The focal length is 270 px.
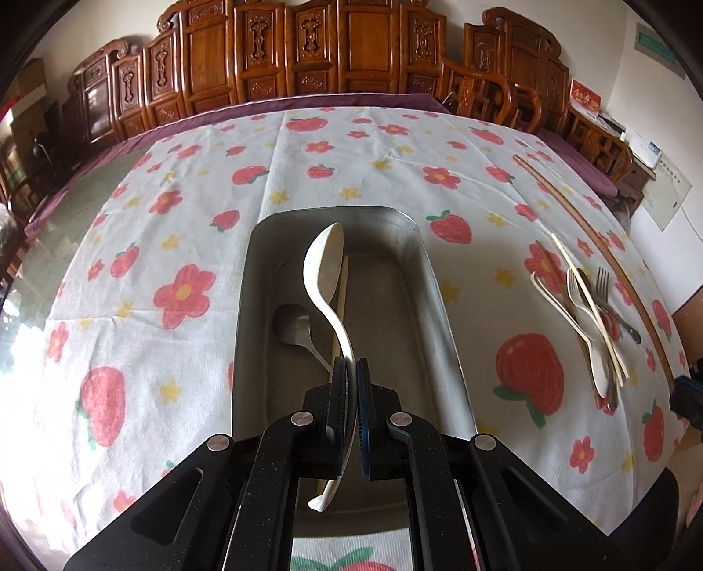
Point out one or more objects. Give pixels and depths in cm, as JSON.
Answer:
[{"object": "metal tray", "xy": [421, 273], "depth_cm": 19.0}, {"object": "cream plastic spoon", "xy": [326, 273], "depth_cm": 14.6}, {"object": "metal spoon", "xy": [293, 323], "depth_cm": 20.4}, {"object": "brown chopstick", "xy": [560, 280], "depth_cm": 24.3}]

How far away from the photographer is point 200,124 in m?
0.755

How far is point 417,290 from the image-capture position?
0.206 meters

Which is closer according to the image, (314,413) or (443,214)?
(314,413)

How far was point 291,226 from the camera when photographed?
0.203 m

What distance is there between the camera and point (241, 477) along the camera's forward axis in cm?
6.3

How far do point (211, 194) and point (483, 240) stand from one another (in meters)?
0.336

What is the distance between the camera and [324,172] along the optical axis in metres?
0.324

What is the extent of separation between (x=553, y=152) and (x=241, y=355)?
815mm

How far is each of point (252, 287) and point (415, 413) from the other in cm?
14.1

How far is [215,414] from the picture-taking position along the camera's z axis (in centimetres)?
16.4

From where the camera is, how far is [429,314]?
7.12 inches

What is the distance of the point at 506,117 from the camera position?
565 millimetres

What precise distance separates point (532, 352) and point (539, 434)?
2.85 inches

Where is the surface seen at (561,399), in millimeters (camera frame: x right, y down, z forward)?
(184, 88, 171)

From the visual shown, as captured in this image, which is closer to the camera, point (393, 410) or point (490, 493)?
point (490, 493)

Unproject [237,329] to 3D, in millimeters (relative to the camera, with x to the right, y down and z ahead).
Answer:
(-64, 17, 142)
